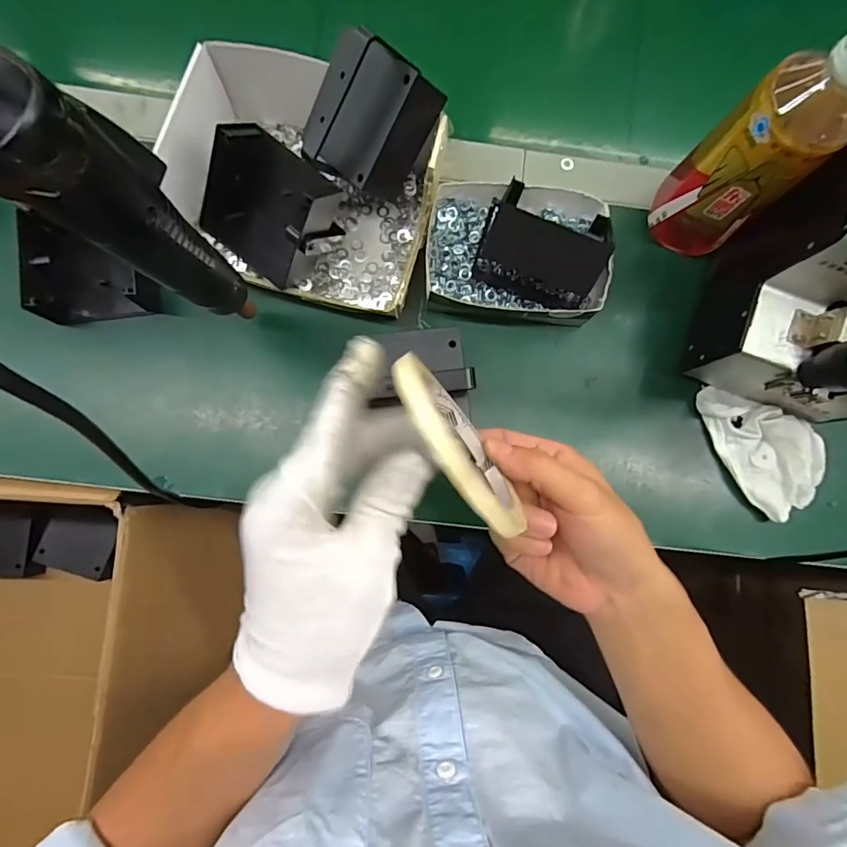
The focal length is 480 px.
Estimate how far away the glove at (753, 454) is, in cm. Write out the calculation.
Endpoints: (711, 386), (801, 510)
True span: about 12.9 cm
Span in pixels = sqrt((801 - 711)^2 + (510 - 386)^2) = 153 px
Depth = focal length * true span / span in pixels = 480 * 12.9 / 153 = 40.5 cm
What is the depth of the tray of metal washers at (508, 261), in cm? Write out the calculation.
Endpoints: (425, 251), (614, 251)
True span: about 15.9 cm
Span in pixels = 614 - 425 = 189 px
Depth = focal length * true span / span in pixels = 480 * 15.9 / 189 = 40.4 cm
